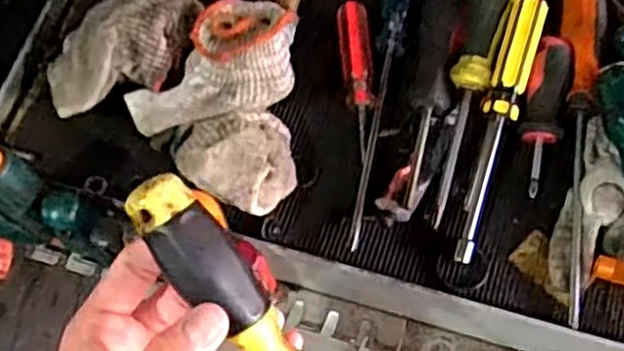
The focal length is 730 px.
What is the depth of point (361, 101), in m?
0.491
